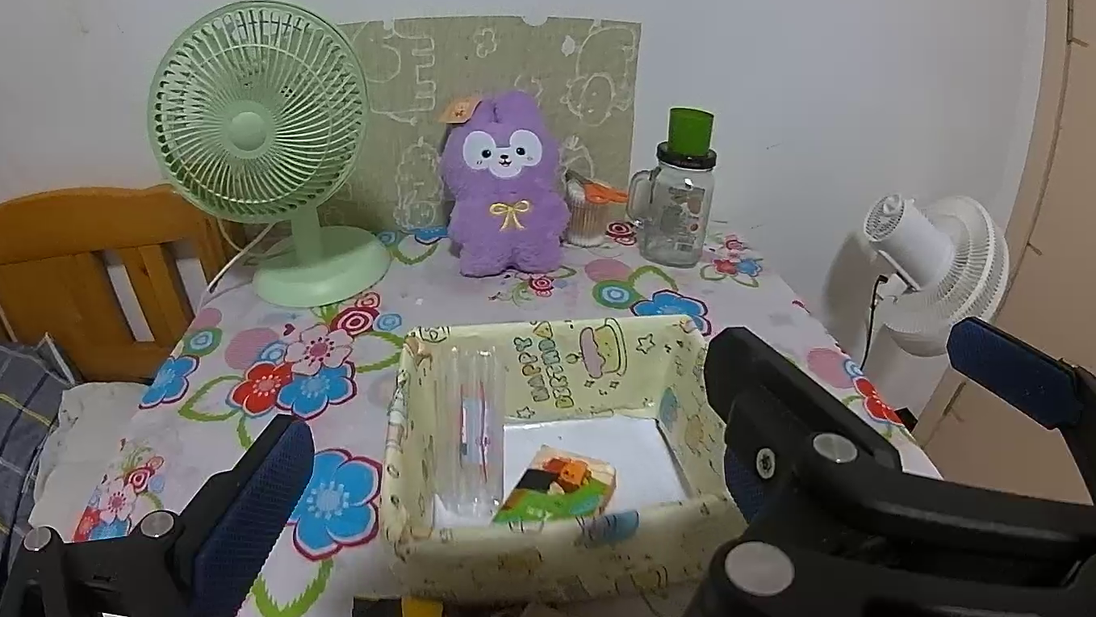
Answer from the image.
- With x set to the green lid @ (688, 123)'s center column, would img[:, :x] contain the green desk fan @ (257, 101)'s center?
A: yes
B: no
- A: yes
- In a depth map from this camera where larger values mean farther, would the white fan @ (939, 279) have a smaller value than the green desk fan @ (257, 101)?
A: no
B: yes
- A: no
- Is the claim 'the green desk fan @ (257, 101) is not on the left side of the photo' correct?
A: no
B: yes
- A: no
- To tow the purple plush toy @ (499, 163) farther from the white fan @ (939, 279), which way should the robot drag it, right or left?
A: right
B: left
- B: left
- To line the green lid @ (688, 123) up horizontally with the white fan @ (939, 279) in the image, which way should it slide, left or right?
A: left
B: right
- B: right
